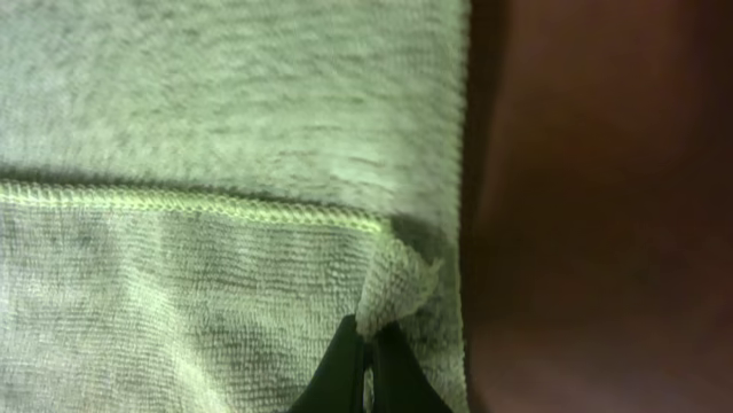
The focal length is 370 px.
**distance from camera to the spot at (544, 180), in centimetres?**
8.5 centimetres, roughly.

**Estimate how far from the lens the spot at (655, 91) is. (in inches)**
It's roughly 3.0 inches from the lens.

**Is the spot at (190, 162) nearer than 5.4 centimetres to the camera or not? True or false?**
false

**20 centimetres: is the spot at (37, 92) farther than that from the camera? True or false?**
false

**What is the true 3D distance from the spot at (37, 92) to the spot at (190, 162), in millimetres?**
46 millimetres or so.

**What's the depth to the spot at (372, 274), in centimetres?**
About 9.1 centimetres from the camera.

